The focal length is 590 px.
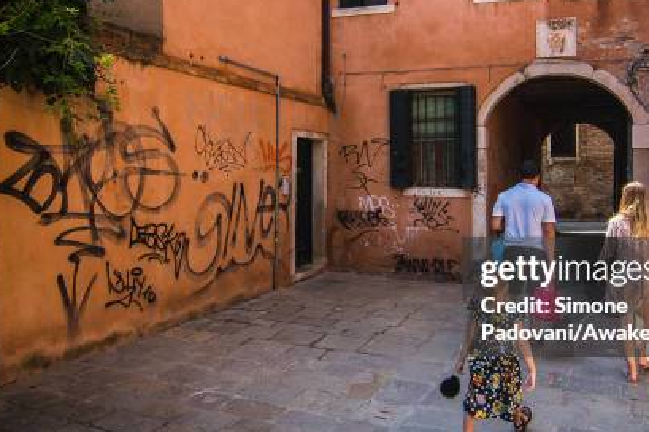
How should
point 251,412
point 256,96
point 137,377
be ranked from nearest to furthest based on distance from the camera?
point 251,412 → point 137,377 → point 256,96

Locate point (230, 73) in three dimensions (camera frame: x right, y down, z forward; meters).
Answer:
(-1.13, -1.73, 7.24)

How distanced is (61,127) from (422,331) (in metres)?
3.94

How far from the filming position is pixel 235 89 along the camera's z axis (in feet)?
24.0

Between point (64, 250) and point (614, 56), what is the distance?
7.36 meters

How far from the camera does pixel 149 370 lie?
16.9 feet

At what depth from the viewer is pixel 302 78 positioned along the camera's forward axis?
8.98 metres

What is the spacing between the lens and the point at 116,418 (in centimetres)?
418

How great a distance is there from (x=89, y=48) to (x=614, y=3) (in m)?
6.98

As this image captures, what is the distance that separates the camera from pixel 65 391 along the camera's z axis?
4.71 m

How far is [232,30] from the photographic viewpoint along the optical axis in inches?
288

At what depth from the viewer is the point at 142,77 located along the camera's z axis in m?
5.93

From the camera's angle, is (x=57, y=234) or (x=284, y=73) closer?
(x=57, y=234)

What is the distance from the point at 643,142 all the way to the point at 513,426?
19.0 feet

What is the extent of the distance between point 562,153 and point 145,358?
62.6 ft

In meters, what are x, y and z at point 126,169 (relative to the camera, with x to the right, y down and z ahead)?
(-1.88, -0.45, 5.80)

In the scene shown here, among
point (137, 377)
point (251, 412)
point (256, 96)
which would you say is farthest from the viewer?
point (256, 96)

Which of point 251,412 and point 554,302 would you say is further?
point 554,302

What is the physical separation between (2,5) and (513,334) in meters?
4.10

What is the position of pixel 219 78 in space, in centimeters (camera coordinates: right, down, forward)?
(-122, -161, 698)

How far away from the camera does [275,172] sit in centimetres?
817

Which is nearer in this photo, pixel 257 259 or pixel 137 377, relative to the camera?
pixel 137 377

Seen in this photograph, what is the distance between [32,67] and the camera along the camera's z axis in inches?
182
